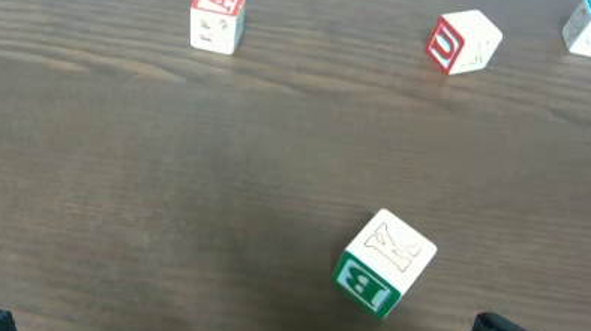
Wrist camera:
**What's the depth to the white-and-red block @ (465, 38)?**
~310 mm

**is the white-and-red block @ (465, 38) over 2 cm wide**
yes

